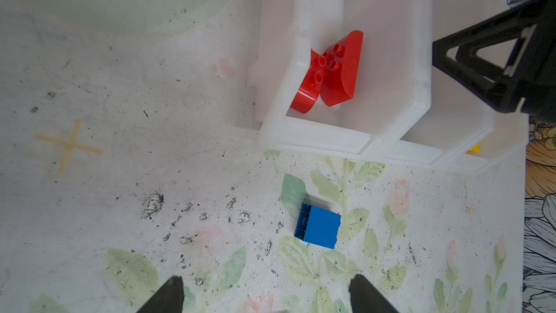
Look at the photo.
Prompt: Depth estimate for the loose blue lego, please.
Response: The distance between the lens and the loose blue lego is 200 mm.

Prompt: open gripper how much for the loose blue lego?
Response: The loose blue lego is roughly 39 mm across.

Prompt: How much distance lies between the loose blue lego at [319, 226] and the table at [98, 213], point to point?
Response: As the crow flies, the loose blue lego to the table is 166 mm.

